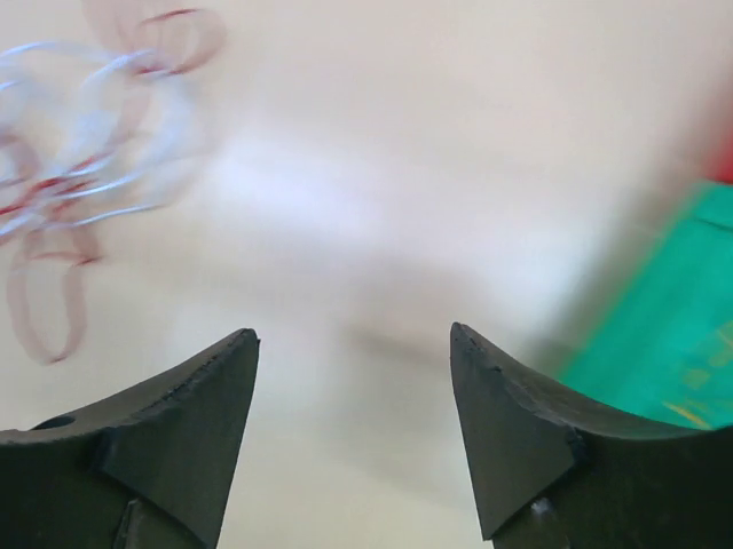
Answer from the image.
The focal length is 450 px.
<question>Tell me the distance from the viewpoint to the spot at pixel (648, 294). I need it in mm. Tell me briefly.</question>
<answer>The spot at pixel (648, 294) sits 166 millimeters from the camera.</answer>
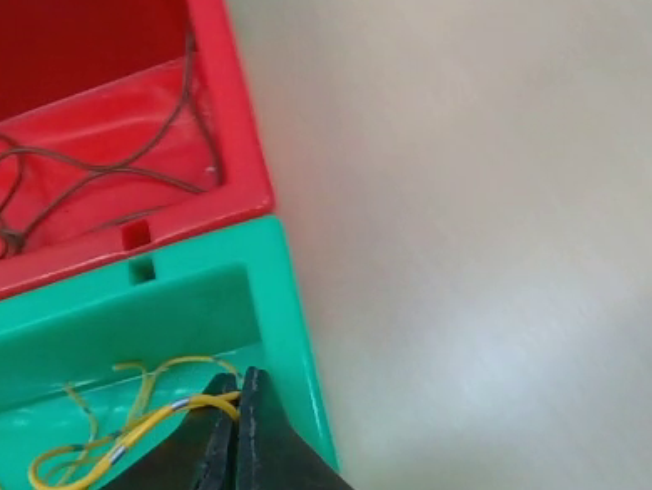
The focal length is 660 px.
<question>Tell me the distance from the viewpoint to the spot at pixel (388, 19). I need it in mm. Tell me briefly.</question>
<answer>The spot at pixel (388, 19) sits 263 millimeters from the camera.</answer>
